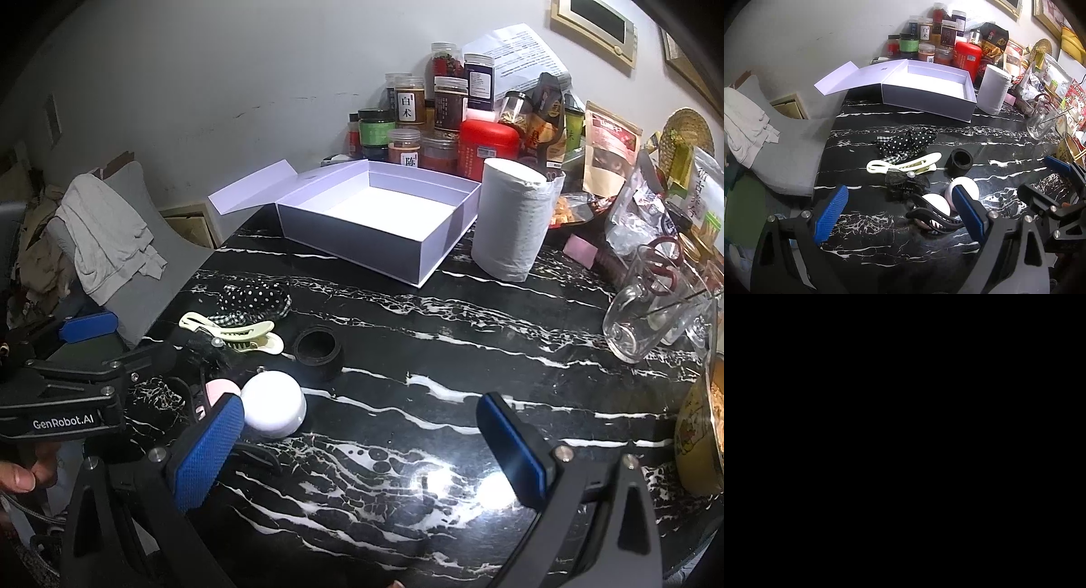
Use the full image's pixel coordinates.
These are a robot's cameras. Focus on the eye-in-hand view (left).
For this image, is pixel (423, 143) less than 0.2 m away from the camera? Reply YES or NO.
NO
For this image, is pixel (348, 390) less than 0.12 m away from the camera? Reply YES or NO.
NO
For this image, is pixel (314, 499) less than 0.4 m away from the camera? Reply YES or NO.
YES
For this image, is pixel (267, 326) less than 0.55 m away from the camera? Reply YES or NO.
YES
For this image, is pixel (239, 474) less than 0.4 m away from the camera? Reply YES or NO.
YES
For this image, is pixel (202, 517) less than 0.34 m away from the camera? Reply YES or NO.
YES
